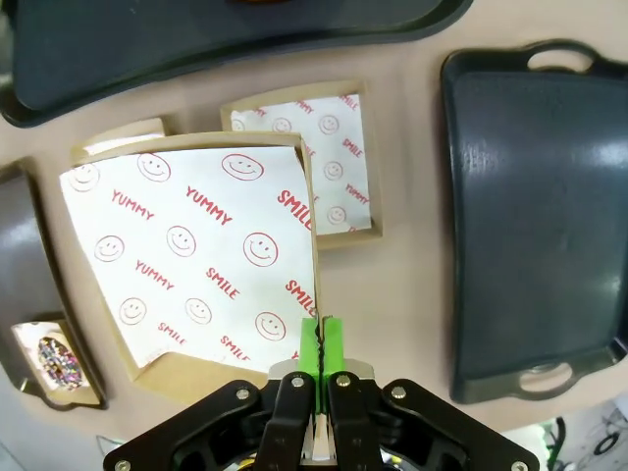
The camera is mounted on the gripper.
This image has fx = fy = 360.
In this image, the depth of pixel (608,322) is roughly 35.6 centimetres.
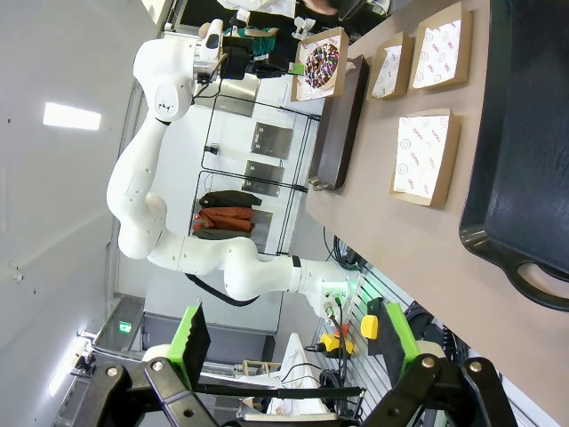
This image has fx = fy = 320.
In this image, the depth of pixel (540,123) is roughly 26.2 centimetres.
